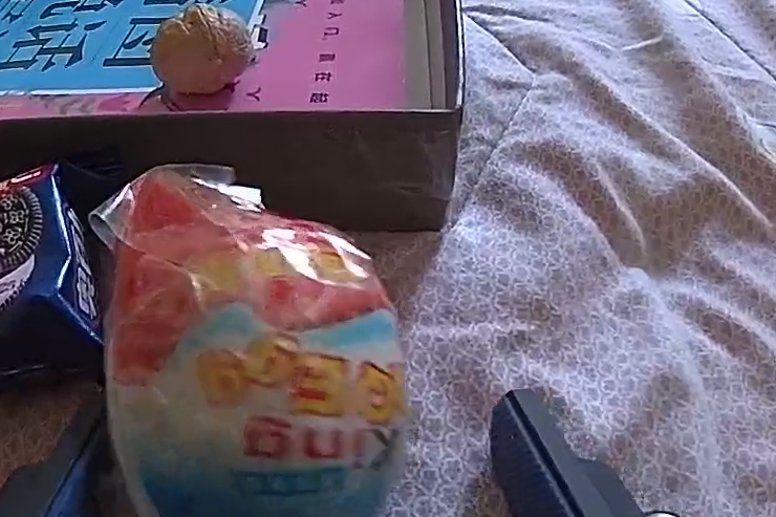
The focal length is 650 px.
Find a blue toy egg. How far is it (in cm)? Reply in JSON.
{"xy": [259, 403], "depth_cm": 8.4}
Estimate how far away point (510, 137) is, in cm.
18.8
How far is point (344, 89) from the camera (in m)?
0.202
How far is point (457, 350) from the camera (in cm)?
14.0
